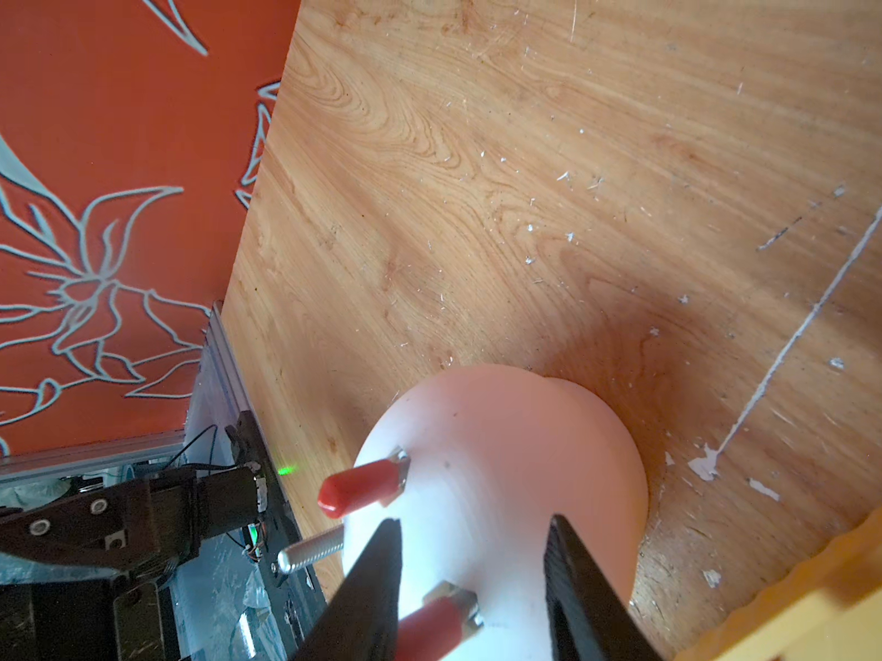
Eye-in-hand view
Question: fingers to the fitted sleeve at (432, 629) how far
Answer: The fitted sleeve at (432, 629) is located 2 centimeters from the end effector's fingertips.

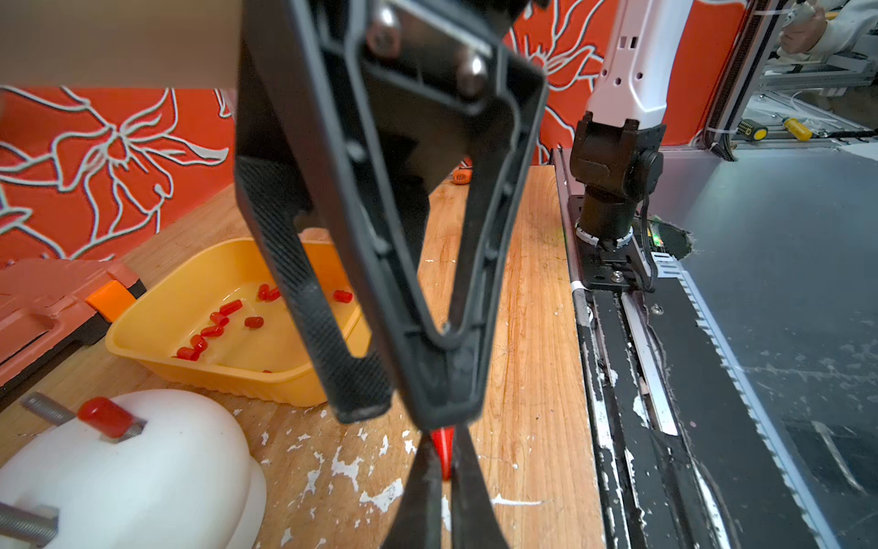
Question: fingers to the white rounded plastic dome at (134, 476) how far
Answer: The white rounded plastic dome at (134, 476) is located 17 centimeters from the end effector's fingertips.

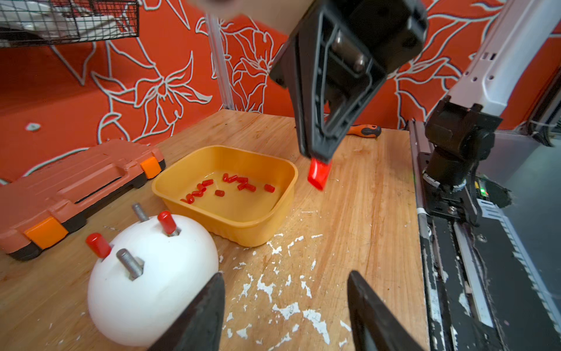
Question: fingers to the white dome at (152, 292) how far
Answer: The white dome at (152, 292) is located 14 centimeters from the end effector's fingertips.

